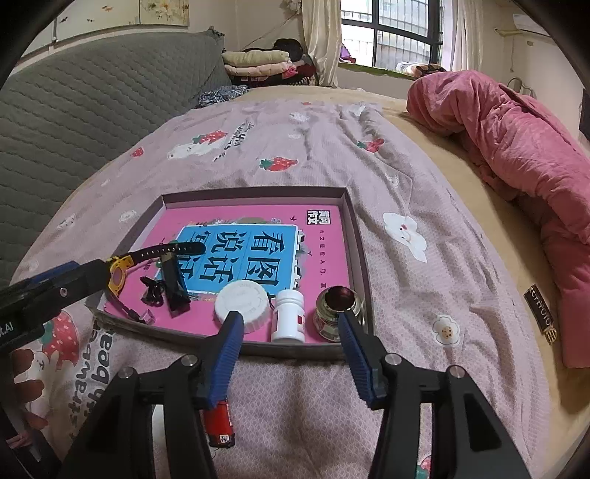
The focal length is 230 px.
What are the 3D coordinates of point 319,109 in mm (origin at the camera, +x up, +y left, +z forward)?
(497, -88, 640)

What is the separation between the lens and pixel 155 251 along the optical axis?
247 mm

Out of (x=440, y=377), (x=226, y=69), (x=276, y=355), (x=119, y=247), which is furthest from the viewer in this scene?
(x=226, y=69)

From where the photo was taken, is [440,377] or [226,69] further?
[226,69]

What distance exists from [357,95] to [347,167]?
1052 mm

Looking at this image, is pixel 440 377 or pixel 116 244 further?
pixel 116 244

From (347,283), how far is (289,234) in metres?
0.100

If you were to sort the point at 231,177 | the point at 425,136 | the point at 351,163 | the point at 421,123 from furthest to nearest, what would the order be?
1. the point at 421,123
2. the point at 425,136
3. the point at 351,163
4. the point at 231,177

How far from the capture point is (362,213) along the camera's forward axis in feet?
0.984

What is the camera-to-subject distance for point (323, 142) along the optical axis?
1.522 ft

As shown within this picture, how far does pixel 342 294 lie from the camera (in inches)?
6.88

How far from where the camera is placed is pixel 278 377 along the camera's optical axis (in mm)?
164

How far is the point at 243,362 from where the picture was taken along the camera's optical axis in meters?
0.172

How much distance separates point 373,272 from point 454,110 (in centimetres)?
65.4

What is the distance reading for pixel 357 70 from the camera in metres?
1.828

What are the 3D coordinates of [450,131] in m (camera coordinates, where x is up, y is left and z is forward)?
(0.450, -0.558, 0.564)

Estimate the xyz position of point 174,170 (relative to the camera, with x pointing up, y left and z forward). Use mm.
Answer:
(191, 260, 421)

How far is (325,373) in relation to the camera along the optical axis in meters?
0.165

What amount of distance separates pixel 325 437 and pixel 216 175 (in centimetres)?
42.2

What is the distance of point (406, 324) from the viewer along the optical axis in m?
0.200

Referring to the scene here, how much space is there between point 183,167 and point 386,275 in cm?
45.0

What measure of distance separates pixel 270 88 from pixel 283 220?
144.8 centimetres

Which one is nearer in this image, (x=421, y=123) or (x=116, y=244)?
(x=116, y=244)
